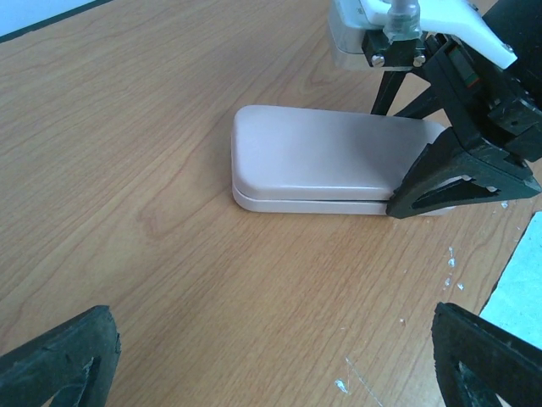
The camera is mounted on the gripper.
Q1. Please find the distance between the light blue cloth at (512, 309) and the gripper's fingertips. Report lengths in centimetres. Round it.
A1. 20 centimeters

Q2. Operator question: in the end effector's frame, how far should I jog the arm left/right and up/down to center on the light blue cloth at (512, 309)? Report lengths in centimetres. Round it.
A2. 16 centimeters to the right, 8 centimeters down

